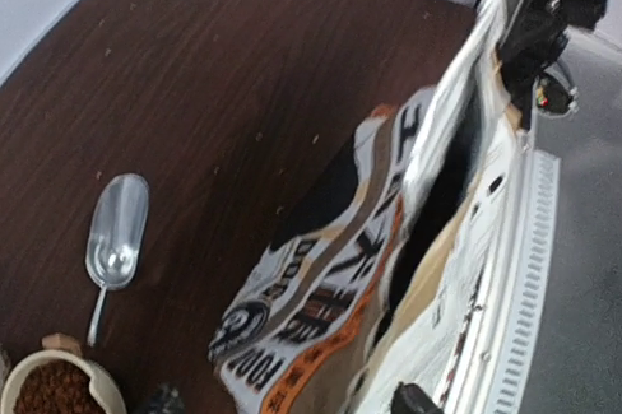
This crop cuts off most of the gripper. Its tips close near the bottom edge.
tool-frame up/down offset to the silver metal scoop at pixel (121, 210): Down: 11 centimeters.
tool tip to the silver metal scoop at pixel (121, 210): 37 centimeters.
